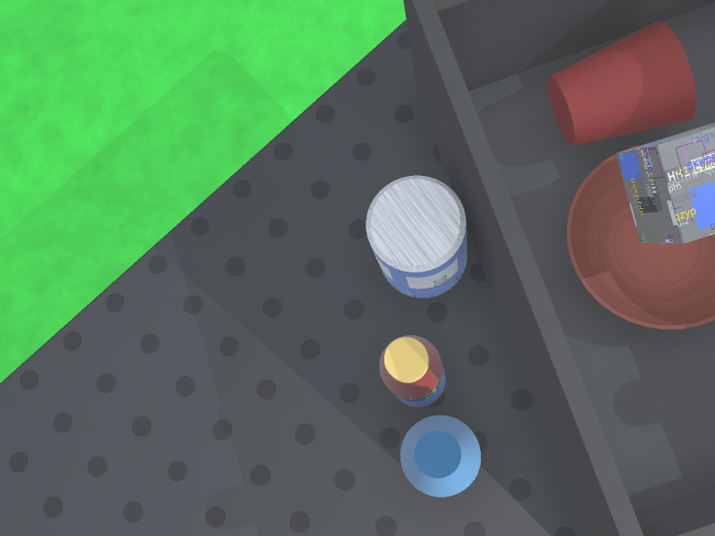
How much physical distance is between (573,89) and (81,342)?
0.465 m

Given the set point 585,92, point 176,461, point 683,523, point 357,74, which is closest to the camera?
point 683,523

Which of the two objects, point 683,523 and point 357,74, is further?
point 357,74

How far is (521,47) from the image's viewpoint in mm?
761

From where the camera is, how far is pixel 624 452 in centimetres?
73.0

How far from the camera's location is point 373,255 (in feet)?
2.600

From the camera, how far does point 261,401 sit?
2.549 feet

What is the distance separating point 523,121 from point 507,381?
22.4cm

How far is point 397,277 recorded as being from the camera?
2.340 ft

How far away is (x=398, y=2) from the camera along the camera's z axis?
6.052ft

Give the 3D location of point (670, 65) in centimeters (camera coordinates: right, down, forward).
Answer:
(24.0, -15.5, 70.9)

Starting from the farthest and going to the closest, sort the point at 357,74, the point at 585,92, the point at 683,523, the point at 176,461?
the point at 357,74 → the point at 176,461 → the point at 585,92 → the point at 683,523

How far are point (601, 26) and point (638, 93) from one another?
0.289 ft

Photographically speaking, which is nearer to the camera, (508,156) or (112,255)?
(508,156)

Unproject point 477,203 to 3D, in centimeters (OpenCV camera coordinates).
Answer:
(8.3, -4.5, 63.7)

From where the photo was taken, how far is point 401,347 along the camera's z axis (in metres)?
0.633

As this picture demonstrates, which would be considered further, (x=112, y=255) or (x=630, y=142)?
(x=112, y=255)

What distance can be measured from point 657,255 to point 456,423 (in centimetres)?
24.5

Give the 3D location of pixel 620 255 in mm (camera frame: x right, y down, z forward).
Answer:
(216, -10, 760)

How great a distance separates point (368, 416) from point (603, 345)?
200mm

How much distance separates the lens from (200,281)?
2.646ft

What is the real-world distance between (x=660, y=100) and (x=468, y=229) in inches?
7.15

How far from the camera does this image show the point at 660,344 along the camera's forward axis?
74.4cm
